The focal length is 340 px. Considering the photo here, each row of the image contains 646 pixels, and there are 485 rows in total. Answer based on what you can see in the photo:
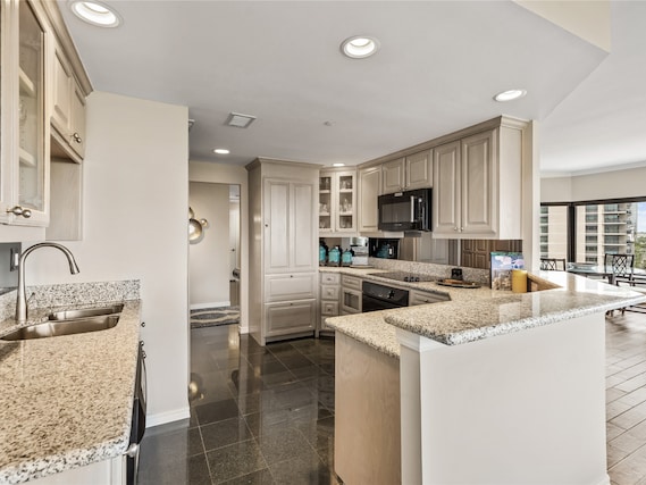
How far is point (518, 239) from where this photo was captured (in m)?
2.90

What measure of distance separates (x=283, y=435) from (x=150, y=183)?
77.6 inches

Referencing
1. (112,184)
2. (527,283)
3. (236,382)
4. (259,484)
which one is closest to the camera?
(259,484)

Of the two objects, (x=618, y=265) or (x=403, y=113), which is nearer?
(x=403, y=113)

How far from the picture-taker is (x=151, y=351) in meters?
2.43

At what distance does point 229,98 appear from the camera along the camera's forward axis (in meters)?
2.36

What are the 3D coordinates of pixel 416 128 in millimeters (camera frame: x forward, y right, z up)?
(3021, 823, 1004)

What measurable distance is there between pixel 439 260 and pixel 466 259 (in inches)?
14.2

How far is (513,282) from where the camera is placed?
279 centimetres

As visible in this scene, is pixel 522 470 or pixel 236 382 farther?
pixel 236 382

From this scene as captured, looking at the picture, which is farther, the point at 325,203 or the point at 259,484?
the point at 325,203

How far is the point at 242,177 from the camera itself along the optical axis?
477cm

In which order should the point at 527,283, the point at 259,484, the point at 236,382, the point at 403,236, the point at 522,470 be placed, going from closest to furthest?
the point at 522,470, the point at 259,484, the point at 527,283, the point at 236,382, the point at 403,236

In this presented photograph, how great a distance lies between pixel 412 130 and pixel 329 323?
2.03 m

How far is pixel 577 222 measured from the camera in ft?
22.2

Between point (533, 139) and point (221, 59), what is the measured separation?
2457 millimetres

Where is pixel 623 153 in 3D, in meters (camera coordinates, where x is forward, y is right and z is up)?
(5.12, 4.54, 1.34)

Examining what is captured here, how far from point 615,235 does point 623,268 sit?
29.0 inches

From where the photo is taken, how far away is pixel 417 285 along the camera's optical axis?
11.0 feet

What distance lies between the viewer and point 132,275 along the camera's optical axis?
7.79 feet

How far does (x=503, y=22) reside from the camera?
148 centimetres

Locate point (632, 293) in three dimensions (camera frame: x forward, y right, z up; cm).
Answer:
(159, 145, -24)

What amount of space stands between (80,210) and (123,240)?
302 mm
